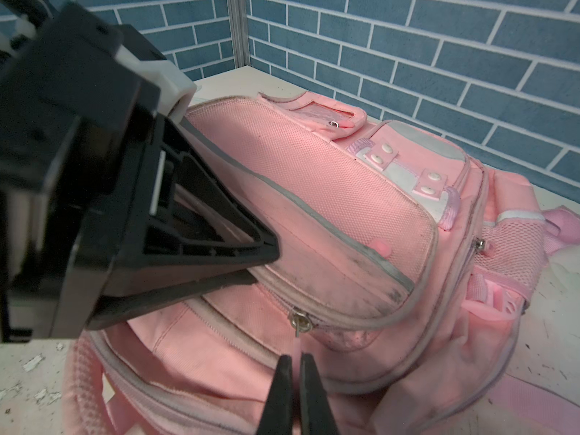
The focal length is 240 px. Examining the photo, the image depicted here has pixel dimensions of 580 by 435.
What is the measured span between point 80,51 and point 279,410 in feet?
0.351

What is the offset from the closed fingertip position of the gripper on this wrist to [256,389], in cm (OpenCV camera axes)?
(-1.6, 2.4, 2.4)

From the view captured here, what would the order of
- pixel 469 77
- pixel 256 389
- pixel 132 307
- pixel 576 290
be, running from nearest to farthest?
pixel 132 307
pixel 256 389
pixel 576 290
pixel 469 77

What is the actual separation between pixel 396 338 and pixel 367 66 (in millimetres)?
500

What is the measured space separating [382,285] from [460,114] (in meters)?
0.410

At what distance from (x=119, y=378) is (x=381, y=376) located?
140 millimetres

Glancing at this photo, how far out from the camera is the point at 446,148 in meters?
0.320

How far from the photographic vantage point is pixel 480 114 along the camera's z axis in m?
0.399

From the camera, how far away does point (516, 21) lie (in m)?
0.328

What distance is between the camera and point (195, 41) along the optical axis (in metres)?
0.622

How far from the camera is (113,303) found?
90 mm

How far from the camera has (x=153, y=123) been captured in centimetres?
9.1

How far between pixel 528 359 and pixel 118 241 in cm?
30.7

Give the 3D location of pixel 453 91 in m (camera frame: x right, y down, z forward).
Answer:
(0.272, -0.195, 0.411)

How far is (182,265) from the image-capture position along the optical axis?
0.274ft

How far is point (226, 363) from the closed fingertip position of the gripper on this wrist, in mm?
48

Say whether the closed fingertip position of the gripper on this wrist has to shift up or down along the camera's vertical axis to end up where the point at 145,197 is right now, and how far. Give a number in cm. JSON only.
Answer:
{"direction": "up", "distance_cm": 6.0}

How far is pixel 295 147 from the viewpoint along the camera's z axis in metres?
0.231

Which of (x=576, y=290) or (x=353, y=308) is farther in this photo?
(x=576, y=290)

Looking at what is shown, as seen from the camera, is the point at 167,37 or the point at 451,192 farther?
the point at 167,37

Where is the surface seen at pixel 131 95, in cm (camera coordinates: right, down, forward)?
(-4.6, -3.3, 7.3)

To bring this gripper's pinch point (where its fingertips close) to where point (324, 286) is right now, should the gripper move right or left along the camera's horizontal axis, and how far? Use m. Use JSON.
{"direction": "right", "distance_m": 0.019}

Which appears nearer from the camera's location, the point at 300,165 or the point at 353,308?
the point at 353,308

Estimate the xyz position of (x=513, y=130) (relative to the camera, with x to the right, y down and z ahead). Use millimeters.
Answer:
(346, -126, 379)

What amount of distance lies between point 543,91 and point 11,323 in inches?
21.49

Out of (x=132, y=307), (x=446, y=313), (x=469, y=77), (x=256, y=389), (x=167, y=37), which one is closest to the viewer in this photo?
(x=132, y=307)

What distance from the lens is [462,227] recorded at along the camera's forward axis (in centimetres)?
22.8
